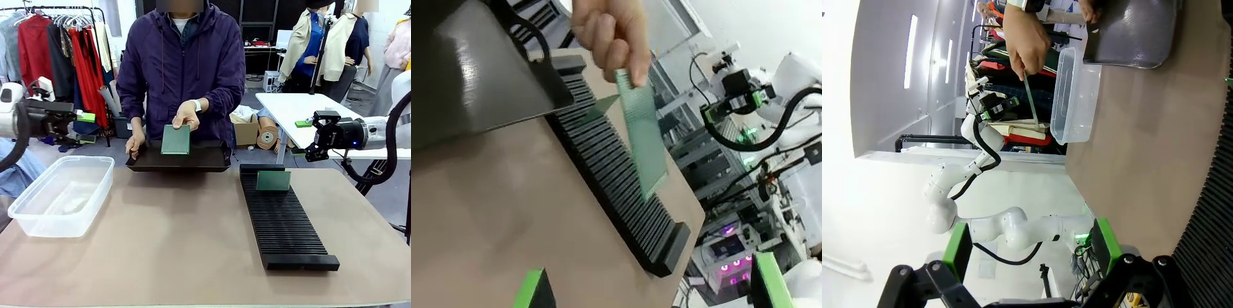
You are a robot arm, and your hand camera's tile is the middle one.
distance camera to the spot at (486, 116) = 0.483 metres
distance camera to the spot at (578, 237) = 0.588 metres
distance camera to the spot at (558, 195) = 0.601 metres
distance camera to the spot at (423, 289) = 0.345 metres
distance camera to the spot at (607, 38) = 0.372 metres
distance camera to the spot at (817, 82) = 0.751 metres
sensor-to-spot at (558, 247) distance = 0.544 metres
